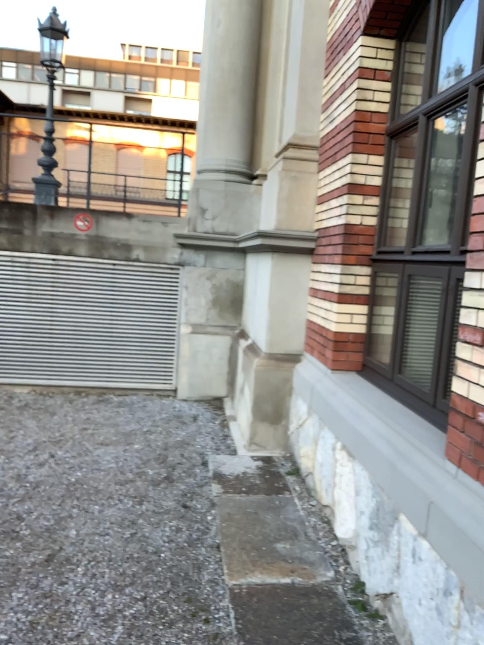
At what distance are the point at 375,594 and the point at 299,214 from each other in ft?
9.88

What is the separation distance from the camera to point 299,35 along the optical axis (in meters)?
4.93

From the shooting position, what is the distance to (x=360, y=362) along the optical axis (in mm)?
3924

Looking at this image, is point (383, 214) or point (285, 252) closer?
point (383, 214)

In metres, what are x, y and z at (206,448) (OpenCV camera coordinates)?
(-0.30, 1.16, 4.71)

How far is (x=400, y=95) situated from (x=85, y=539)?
11.6 ft

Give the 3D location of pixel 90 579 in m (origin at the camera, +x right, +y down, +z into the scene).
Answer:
(-0.77, 1.35, 2.75)

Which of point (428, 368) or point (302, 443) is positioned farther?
point (302, 443)

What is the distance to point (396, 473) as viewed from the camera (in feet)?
8.21

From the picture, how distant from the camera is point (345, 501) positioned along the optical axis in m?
3.21

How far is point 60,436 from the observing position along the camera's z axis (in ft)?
15.8

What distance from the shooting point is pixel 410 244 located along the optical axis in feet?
12.9

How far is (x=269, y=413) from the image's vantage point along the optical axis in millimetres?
4758

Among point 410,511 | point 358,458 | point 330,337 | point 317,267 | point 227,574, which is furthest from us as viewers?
point 317,267

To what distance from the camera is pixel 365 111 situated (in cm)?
373

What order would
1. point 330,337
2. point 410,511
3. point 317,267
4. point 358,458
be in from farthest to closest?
point 317,267 → point 330,337 → point 358,458 → point 410,511

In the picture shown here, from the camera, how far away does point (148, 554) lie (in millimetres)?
3004

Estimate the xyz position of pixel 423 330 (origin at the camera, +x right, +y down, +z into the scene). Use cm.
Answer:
(124, 10, 367)

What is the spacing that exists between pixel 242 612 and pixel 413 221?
2.78m

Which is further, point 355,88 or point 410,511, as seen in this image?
point 355,88

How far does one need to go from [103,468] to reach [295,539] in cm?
168

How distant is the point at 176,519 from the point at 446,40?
3712 millimetres

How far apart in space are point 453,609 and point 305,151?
367 centimetres
